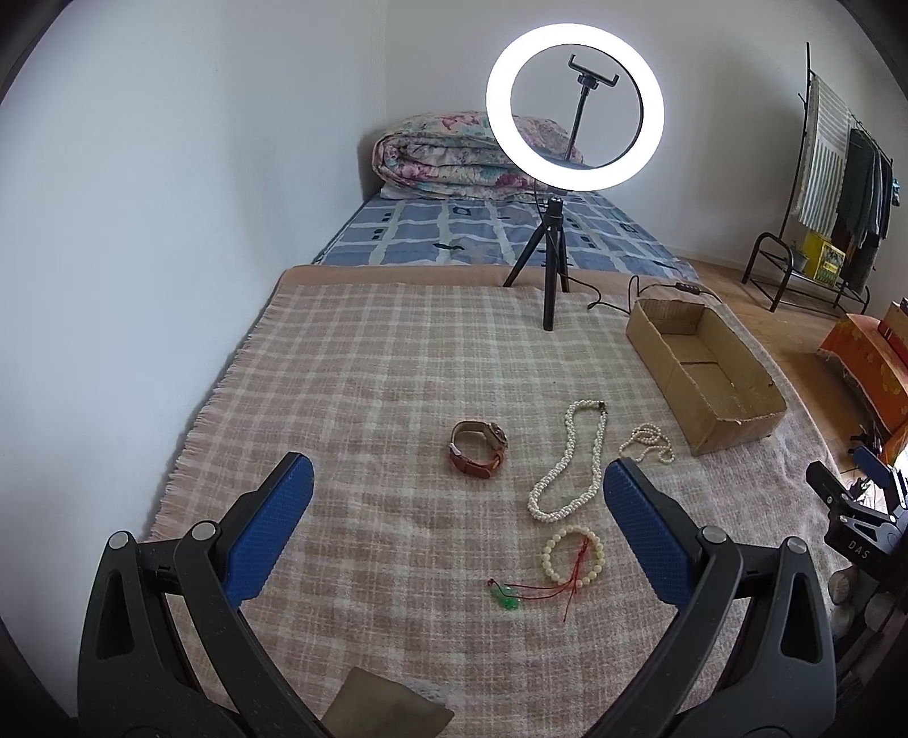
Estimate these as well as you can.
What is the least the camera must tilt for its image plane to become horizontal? 47 deg
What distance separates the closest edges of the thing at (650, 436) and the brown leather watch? 136 millimetres
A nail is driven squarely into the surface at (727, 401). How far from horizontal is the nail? 82 deg
